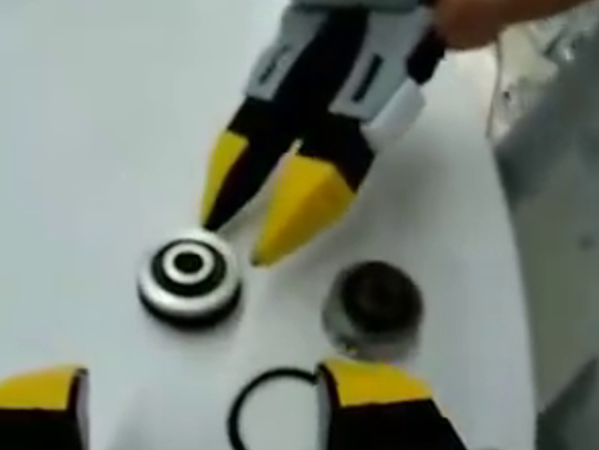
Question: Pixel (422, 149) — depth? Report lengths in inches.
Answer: 11.4 inches

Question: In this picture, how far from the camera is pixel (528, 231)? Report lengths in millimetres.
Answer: 282 millimetres

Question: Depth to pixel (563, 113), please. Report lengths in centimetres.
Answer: 26.3 centimetres

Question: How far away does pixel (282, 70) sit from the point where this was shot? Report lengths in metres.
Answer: 0.204 metres

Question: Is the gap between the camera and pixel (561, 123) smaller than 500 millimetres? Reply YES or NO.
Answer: YES

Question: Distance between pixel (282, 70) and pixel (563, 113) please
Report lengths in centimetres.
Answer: 21.0 centimetres

